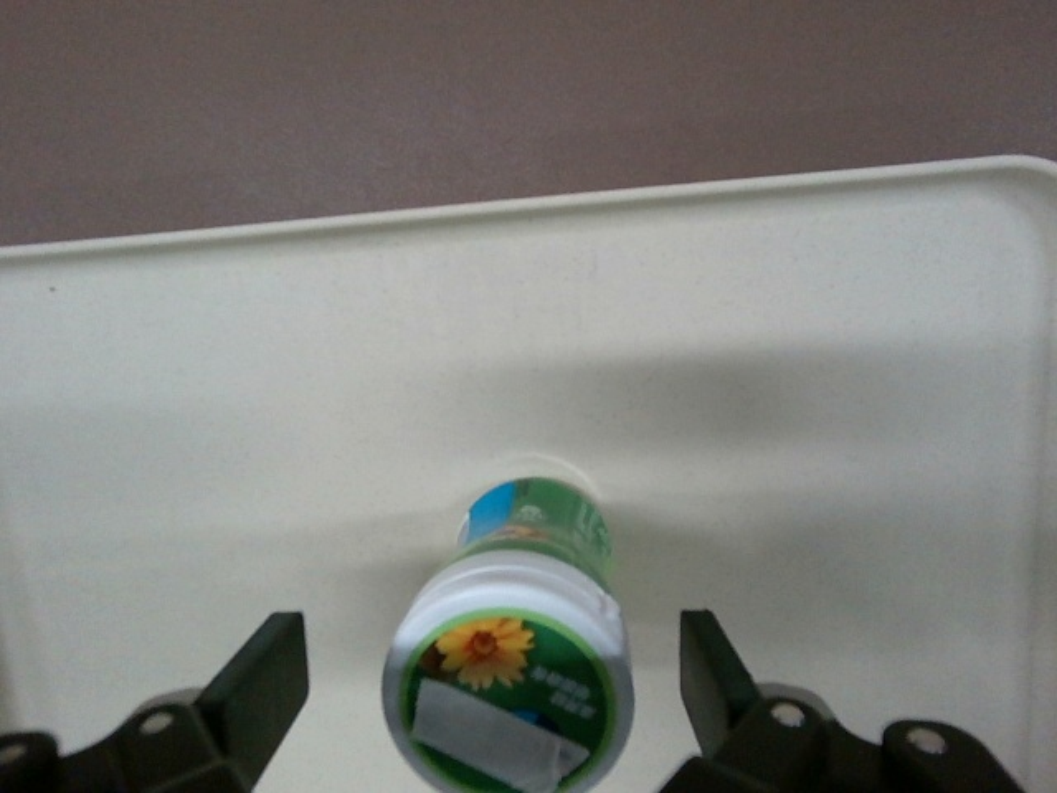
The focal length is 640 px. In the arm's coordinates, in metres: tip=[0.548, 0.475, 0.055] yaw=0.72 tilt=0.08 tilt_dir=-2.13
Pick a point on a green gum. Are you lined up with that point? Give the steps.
Green gum: at (514, 653)
Going straight down, the gripper lands at: (496, 615)
Offset right in the picture ~ 0.007 m
Offset up in the picture ~ 0.002 m
Picture right, in the arm's axes = (cos(yaw), sin(yaw)) = (cos(0.72), sin(0.72)) = (0.752, 0.659)
Picture up, in the arm's axes = (-sin(yaw), cos(yaw)) = (-0.659, 0.752)
Move = offset right * picture right + offset up * picture up = 0.007 * (0.752, 0.659) + 0.002 * (-0.659, 0.752) = (0.004, 0.006) m
Goal = tip + move = (0.548, 0.475) + (0.004, 0.006) = (0.552, 0.481) m
Distance to move = sqrt(0.004**2 + 0.006**2) = 0.007 m
Lined up (within 0.02 m)? 0.007 < 0.02, so yes
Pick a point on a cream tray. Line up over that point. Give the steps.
Cream tray: at (298, 379)
Going straight down, the gripper lands at: (496, 615)
Offset right in the picture ~ -0.074 m
Offset up in the picture ~ 0.051 m
Picture right, in the arm's axes = (cos(yaw), sin(yaw)) = (cos(0.72), sin(0.72)) = (0.752, 0.659)
Picture up, in the arm's axes = (-sin(yaw), cos(yaw)) = (-0.659, 0.752)
Move = offset right * picture right + offset up * picture up = -0.074 * (0.752, 0.659) + 0.051 * (-0.659, 0.752) = (-0.089, -0.010) m
Goal = tip + move = (0.548, 0.475) + (-0.089, -0.010) = (0.459, 0.465) m
Distance to move = sqrt((-0.089)**2 + (-0.010)**2) = 0.090 m
Lined up before the move (within 0.02 m)? 0.090 >= 0.02, so no
